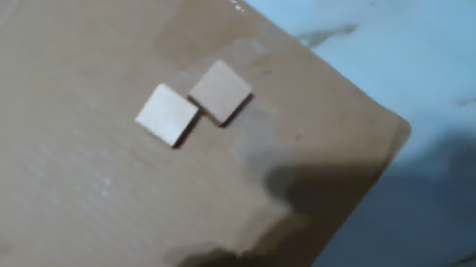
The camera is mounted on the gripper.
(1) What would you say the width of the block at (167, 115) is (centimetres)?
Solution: About 3.0 centimetres across.
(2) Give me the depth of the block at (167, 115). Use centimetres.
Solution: Depth: 30.8 centimetres.
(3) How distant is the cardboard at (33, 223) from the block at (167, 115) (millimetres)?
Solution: 124 millimetres
